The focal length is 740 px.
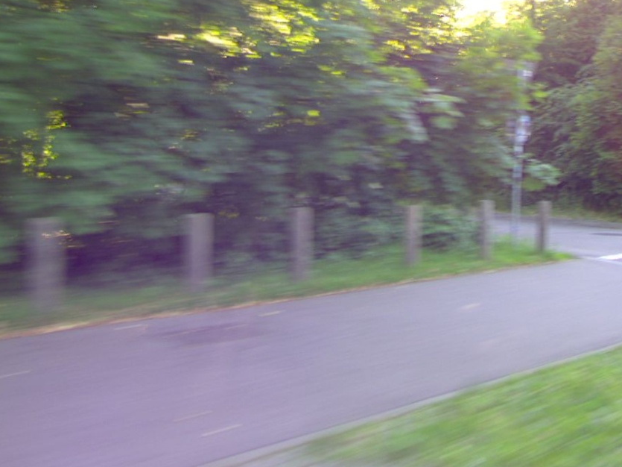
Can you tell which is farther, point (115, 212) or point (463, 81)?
point (463, 81)

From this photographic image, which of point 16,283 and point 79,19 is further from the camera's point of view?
point 16,283

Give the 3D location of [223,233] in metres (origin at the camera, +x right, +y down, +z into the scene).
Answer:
(-1.16, -0.01, 9.72)

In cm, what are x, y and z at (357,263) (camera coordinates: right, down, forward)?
(62, 38, 984)

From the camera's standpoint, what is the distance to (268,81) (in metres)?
8.92

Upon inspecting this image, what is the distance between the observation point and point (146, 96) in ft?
27.6

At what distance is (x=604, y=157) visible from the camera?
2014cm

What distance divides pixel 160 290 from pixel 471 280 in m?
3.91

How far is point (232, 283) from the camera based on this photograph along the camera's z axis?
8.30 metres

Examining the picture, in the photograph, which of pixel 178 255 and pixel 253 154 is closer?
pixel 253 154

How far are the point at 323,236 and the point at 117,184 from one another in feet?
12.8

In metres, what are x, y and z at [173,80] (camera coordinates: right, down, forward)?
(-1.53, -1.63, 8.11)

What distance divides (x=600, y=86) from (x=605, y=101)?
0.45 metres

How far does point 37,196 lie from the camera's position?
6742 millimetres

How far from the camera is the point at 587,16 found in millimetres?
28985

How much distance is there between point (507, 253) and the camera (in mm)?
11250

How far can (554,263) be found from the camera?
10.8 m

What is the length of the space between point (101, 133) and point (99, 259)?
4.68 feet

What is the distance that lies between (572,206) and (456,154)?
11.0m

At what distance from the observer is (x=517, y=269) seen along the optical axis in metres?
10.2

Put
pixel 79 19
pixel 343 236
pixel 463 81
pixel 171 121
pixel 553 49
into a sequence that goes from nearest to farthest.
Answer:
pixel 79 19, pixel 171 121, pixel 343 236, pixel 463 81, pixel 553 49

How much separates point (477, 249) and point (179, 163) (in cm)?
516

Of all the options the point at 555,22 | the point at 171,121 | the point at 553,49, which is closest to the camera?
the point at 171,121
